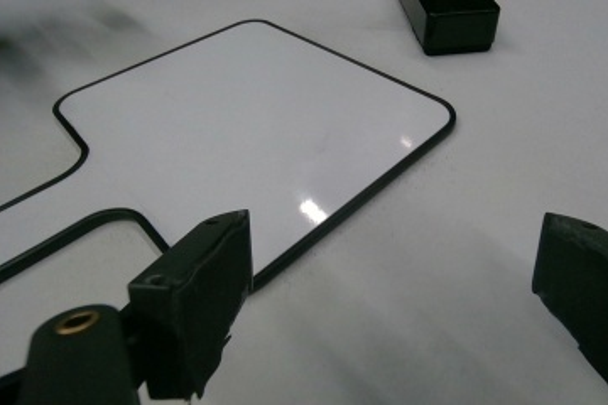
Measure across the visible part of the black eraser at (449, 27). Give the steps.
True span: about 5.6 cm
Endpoints: (412, 27), (495, 27)
Span in the image = 495 - 412 = 83 px
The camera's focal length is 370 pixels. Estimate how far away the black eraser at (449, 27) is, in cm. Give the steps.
Depth = focal length * true span / span in the image = 370 * 5.6 / 83 = 25.0 cm
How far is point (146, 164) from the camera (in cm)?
18.9
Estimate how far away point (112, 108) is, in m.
0.225
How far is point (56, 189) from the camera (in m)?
0.180
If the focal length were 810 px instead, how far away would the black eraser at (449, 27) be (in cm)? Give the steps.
Depth = focal length * true span / span in the image = 810 * 5.6 / 83 = 54.7 cm
